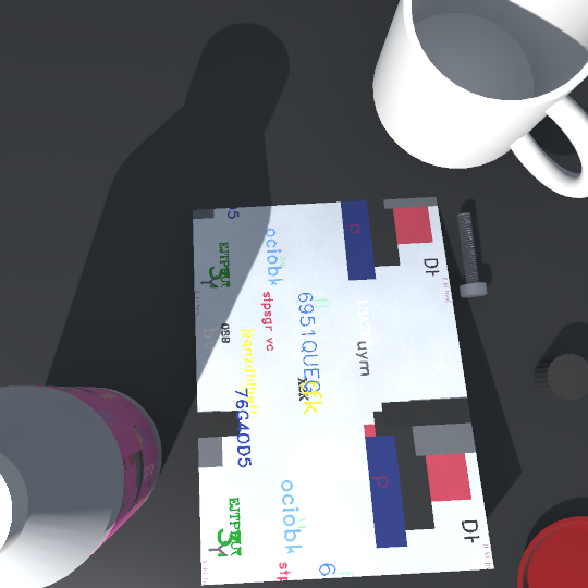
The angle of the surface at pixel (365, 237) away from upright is 75 degrees.
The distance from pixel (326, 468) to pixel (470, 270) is 109 millimeters.
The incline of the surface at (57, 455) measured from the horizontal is 62 degrees.
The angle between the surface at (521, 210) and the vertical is 90 degrees.
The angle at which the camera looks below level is 83 degrees.
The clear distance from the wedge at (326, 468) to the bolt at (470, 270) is 6 millimeters.
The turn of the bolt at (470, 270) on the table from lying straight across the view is 85 degrees.
